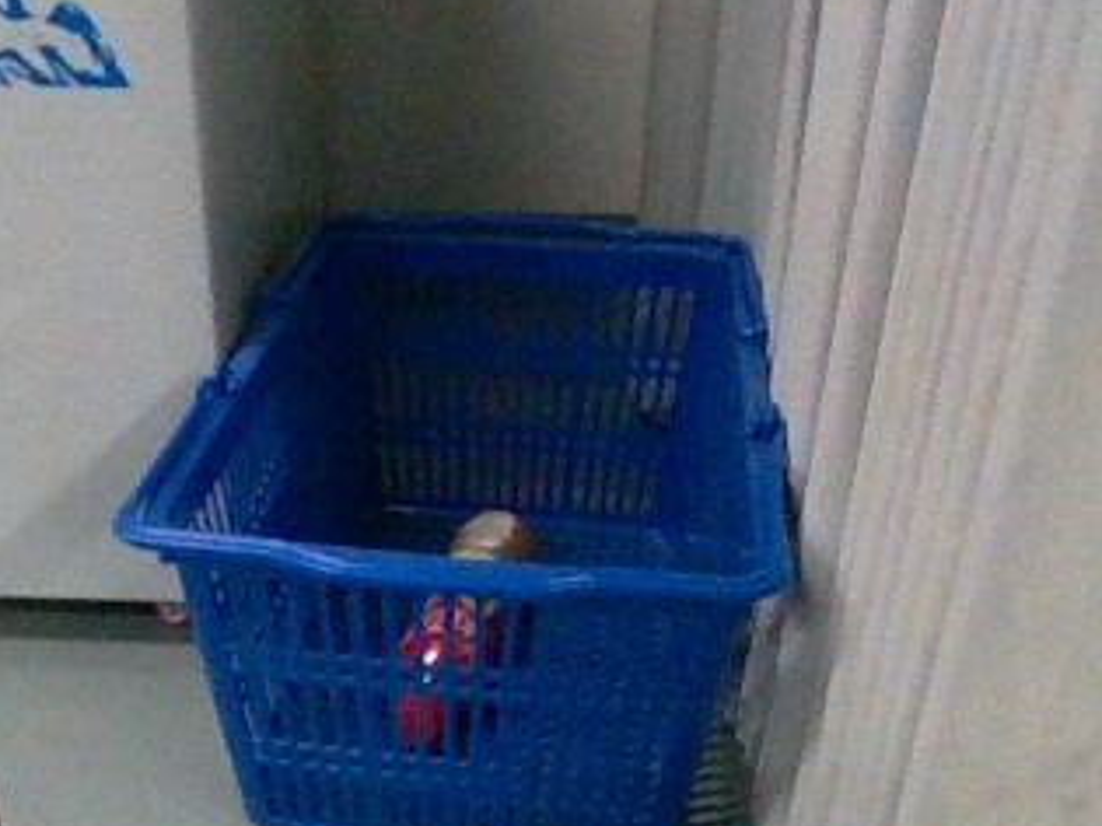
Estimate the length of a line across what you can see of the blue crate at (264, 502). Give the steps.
Physical size ≈ 32.2 cm
Opposite edges: (139, 489), (788, 573)
Size in the image = √((788 - 139)² + (573 - 489)²) = 654 px
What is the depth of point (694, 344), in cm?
96.2
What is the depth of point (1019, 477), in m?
0.46
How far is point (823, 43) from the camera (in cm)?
65.7
